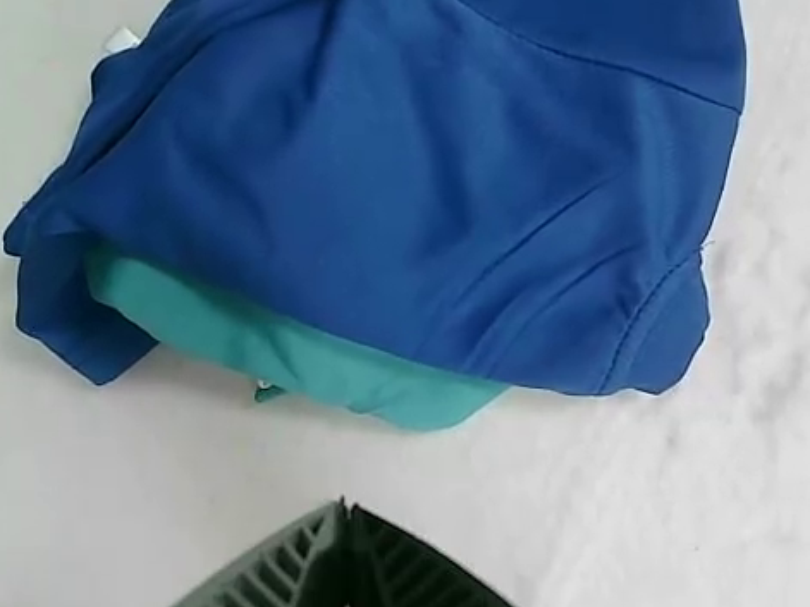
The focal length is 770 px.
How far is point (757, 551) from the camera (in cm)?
26.6
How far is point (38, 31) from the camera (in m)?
0.360
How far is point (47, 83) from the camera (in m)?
0.356
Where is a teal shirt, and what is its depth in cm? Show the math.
Position in the image: (306, 356)
Endpoints: (91, 285), (469, 415)
Span in the image = sqrt((469 - 91)^2 + (415 - 285)^2) = 400 px
Real span ≈ 13.9 cm
Distance from the camera = focal length * real span / span in the image = 770 * 13.9 / 400 = 26.8 cm
